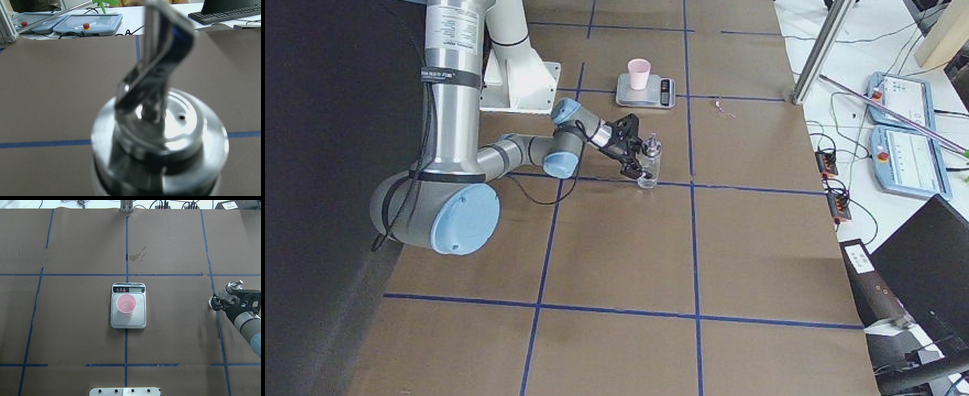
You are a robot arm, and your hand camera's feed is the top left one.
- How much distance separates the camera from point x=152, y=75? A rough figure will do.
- 11 cm
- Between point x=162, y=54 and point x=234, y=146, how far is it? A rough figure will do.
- 24 cm
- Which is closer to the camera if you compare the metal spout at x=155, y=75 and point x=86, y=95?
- the metal spout at x=155, y=75
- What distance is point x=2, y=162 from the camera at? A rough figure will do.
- 27 cm
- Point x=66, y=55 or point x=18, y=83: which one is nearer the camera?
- point x=18, y=83
